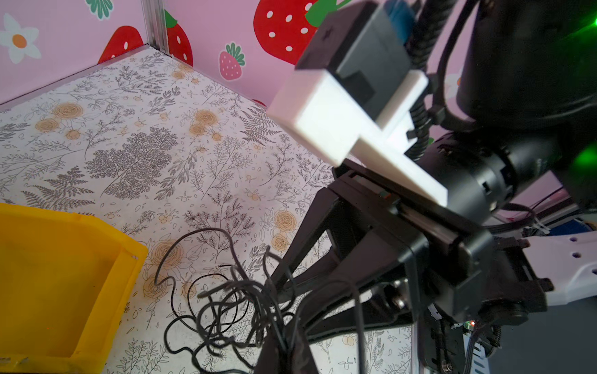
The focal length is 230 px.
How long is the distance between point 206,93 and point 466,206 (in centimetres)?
52.9

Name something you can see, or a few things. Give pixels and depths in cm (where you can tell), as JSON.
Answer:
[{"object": "yellow bin", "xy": [125, 258], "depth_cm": 23.9}, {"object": "worktop", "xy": [147, 147], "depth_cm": 38.2}, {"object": "black cables", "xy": [230, 308]}]

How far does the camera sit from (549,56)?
10.5cm

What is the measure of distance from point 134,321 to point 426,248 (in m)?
0.304

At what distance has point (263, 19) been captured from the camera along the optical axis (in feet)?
1.636

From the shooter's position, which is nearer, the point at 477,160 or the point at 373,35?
the point at 373,35

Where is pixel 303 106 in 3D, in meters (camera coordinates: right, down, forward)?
(0.001, -0.024, 0.075)

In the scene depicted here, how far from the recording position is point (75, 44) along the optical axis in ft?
1.422

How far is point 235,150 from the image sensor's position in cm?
44.4

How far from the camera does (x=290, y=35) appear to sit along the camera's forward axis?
0.502m

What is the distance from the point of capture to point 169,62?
1.762 feet

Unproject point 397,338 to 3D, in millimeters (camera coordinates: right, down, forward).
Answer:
(146, 210, 333)

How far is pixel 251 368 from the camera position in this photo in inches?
9.88

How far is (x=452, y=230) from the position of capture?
0.107 m

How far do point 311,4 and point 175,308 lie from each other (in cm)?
52.7

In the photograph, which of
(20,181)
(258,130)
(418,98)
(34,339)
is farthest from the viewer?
(258,130)

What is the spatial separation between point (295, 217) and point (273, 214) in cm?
4.0

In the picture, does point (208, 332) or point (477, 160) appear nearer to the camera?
point (477, 160)
